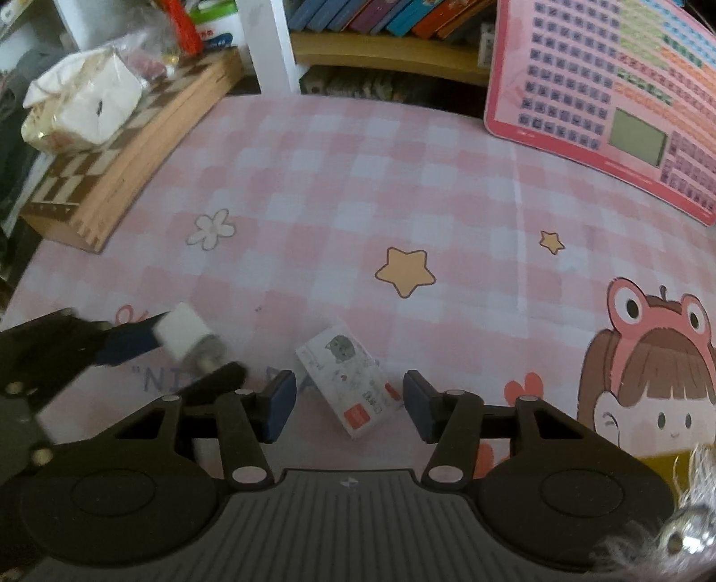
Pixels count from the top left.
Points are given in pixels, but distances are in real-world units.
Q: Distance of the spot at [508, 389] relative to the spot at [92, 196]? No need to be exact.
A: Approximately 33 centimetres.
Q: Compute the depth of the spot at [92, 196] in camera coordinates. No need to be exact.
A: I'd estimate 21 centimetres.
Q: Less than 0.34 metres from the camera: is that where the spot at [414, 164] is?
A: Yes
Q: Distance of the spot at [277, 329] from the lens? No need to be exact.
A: Roughly 19 centimetres.
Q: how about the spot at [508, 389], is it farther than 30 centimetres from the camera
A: No
